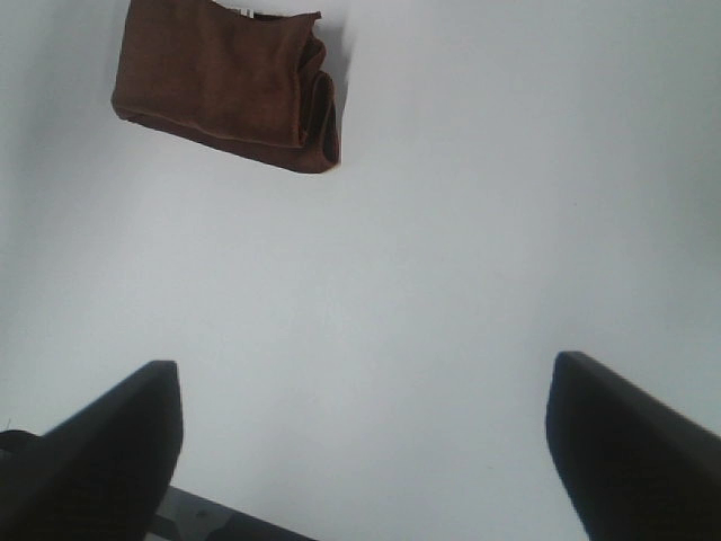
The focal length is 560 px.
how far is it the brown rectangle seen at [227, 85] to pixel [590, 141]
Give it in cm. Leave out the unit.
25.5

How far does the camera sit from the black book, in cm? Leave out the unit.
no black book visible

How much distance separates the camera from pixel [655, 34], in cm? Leave out the unit.
37.4

